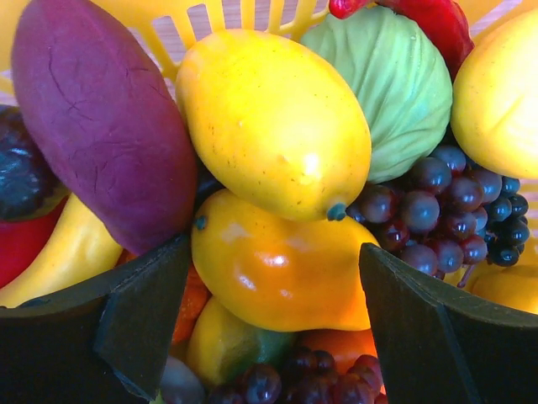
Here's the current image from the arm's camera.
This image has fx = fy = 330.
Measure the width of the yellow oval fruit located at (x=279, y=130) from the image. Answer in centimeters.
5.8

Measure the yellow oval fruit located at (x=279, y=130) for me, longest side. Answer in centimeters.
8.3

Next: the green cabbage located at (x=392, y=67) or the red pepper located at (x=441, y=20), which is closer to the camera?
green cabbage

